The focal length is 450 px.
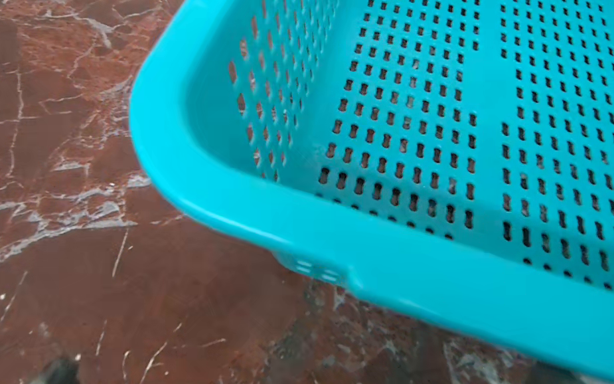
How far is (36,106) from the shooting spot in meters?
0.23

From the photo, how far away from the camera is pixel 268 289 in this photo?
198 mm

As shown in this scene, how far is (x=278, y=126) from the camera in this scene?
0.19 meters

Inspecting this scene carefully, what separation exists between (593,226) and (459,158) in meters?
0.07

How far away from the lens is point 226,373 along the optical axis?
0.596 ft

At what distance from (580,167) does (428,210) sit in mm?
88

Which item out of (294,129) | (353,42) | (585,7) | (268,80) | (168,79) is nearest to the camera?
(168,79)

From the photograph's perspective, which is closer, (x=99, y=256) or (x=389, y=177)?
(x=99, y=256)

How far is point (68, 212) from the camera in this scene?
205mm

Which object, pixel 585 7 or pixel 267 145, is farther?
pixel 585 7

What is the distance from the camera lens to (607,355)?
3.84 inches

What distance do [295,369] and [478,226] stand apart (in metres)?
0.10

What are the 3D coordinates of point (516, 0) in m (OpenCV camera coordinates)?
(0.147, -0.127, 0.305)

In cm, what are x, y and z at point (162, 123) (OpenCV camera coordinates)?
(-3.5, -1.6, 10.8)

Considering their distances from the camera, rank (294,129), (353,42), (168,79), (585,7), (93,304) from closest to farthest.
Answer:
1. (168,79)
2. (93,304)
3. (294,129)
4. (353,42)
5. (585,7)

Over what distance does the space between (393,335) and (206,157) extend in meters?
0.12

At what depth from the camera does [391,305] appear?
10.0 cm

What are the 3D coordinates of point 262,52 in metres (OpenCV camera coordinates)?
(-0.016, -0.048, 0.157)

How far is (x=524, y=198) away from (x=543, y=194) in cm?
1.2

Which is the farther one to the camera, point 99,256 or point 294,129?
point 294,129

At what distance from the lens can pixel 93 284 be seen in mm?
192

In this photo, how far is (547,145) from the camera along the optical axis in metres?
0.24

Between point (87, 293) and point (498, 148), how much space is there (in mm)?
205
